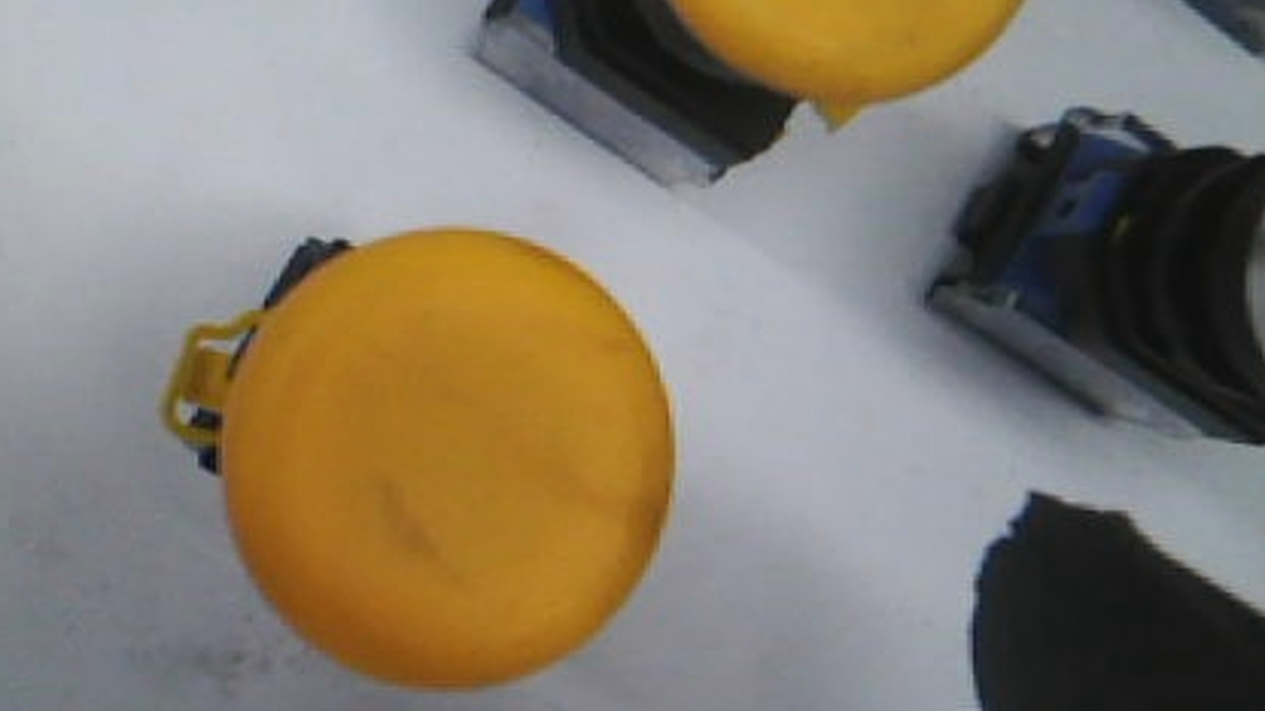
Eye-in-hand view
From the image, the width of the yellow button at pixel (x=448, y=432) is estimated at 3.8 centimeters.
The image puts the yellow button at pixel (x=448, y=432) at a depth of 12.3 centimeters.
